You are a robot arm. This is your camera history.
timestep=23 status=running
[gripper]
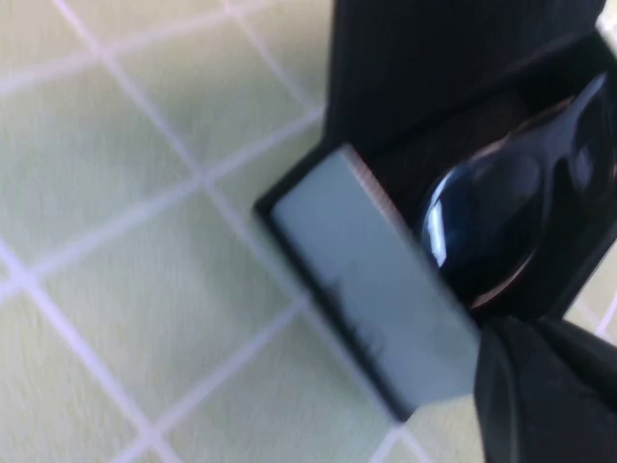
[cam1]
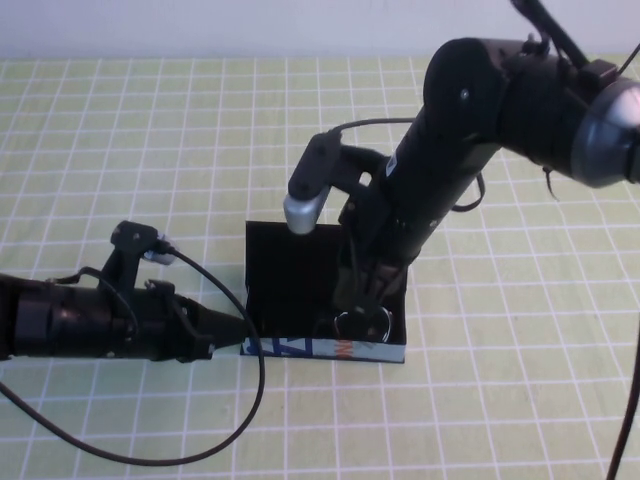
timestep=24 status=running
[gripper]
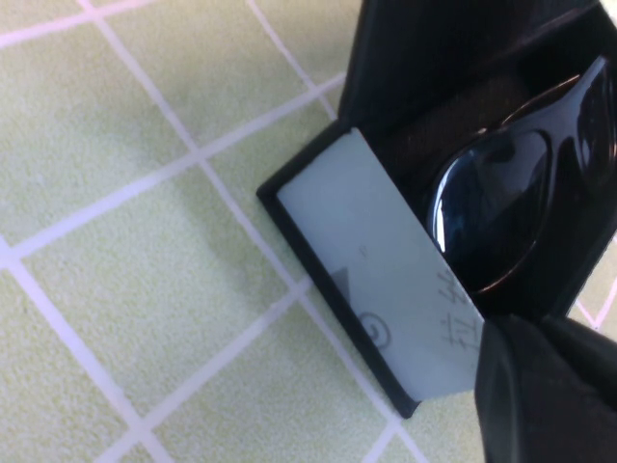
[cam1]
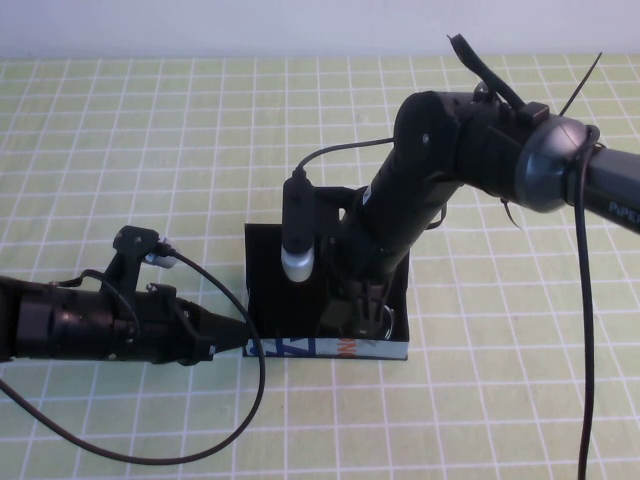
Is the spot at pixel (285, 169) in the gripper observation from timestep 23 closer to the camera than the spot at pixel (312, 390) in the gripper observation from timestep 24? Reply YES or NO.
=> NO
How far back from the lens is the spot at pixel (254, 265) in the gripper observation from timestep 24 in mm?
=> Roughly 135 millimeters
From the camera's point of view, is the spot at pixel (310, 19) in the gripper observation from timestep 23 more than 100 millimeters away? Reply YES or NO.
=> YES
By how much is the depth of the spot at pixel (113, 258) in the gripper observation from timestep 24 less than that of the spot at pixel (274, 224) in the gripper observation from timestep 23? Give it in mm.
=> 31 millimeters
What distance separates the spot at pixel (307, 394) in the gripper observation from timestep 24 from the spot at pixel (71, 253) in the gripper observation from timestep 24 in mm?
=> Roughly 59 millimeters
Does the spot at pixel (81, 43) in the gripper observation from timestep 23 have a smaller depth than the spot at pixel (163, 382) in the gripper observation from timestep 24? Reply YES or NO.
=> NO
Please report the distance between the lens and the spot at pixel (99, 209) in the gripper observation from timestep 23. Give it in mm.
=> Roughly 123 millimeters
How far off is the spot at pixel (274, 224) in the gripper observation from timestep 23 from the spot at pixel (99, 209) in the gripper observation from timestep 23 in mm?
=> Roughly 43 millimeters
